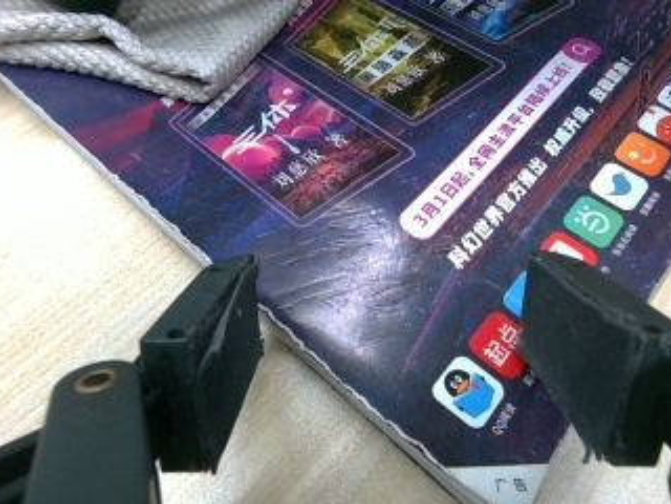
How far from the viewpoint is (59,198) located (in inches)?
5.55

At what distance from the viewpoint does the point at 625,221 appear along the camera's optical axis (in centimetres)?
12.0

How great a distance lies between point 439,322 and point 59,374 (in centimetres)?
9.4

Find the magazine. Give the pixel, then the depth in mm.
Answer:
(458,221), 122 mm

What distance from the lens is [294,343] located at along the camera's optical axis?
0.110 m

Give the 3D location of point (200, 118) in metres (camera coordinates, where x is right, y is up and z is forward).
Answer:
(-0.042, 0.042, 0.144)

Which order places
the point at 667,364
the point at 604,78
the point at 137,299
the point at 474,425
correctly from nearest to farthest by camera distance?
the point at 667,364
the point at 474,425
the point at 137,299
the point at 604,78

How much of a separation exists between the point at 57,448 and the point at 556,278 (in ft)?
0.250

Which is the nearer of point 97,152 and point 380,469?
point 380,469

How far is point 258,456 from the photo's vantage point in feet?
0.340

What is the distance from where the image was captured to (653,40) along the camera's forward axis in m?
0.154

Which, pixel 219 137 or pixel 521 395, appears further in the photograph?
pixel 219 137

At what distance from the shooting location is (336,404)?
0.356ft

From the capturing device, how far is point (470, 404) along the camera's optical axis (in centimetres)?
9.8

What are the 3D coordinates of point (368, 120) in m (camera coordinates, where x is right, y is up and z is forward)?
(0.010, 0.041, 0.141)

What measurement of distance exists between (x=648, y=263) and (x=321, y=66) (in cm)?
11.5

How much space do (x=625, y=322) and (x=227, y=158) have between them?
110mm

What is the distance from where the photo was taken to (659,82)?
14.5 centimetres
